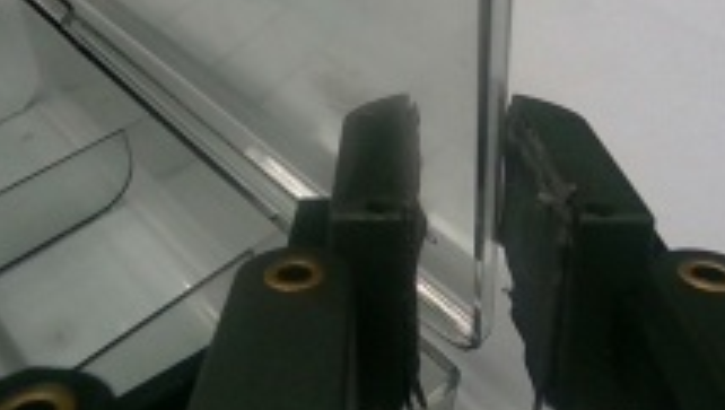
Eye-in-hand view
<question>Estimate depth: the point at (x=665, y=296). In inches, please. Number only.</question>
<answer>2.7</answer>
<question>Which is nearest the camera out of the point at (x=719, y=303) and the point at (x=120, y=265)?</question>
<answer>point at (x=719, y=303)</answer>
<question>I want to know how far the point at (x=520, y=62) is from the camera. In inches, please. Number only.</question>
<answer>10.6</answer>
